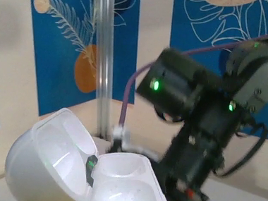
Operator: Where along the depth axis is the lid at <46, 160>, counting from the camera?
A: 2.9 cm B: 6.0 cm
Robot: B
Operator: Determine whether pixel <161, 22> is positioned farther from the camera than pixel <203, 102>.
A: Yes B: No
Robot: A
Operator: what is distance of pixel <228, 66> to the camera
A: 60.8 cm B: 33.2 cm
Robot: B
